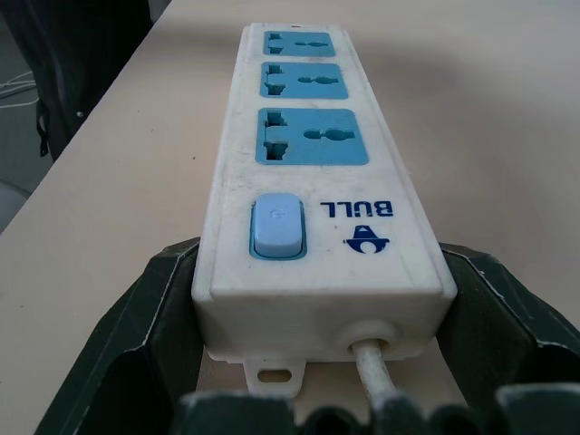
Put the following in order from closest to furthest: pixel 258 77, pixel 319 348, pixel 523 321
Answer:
pixel 523 321 → pixel 319 348 → pixel 258 77

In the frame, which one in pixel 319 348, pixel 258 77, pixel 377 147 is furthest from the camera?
pixel 258 77

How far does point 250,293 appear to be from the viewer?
70 mm

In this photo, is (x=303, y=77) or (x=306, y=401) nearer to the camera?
(x=306, y=401)

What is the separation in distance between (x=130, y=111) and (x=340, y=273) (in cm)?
15.5

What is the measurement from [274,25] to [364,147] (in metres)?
0.116

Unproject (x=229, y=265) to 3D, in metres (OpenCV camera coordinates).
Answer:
(-0.011, 0.010, 0.074)

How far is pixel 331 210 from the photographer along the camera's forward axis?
0.087m

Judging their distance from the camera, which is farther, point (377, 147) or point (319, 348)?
point (377, 147)

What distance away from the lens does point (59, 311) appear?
10.2cm

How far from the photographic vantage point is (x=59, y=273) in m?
0.111

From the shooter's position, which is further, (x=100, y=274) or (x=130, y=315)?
(x=100, y=274)

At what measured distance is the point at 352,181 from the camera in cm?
9.5

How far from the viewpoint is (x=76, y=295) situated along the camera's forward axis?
0.105 metres

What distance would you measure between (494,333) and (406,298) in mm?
16

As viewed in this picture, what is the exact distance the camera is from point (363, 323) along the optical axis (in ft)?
0.249

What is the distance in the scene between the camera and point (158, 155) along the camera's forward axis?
157 millimetres

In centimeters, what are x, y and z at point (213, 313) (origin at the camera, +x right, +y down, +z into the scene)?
(-1.5, 2.0, 7.3)

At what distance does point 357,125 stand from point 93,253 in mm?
96

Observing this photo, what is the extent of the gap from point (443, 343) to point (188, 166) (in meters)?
0.118

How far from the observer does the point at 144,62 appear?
0.222 m

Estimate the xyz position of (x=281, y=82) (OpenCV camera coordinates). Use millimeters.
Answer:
(-2, -52, 137)

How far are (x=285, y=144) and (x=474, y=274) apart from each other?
6.2 centimetres
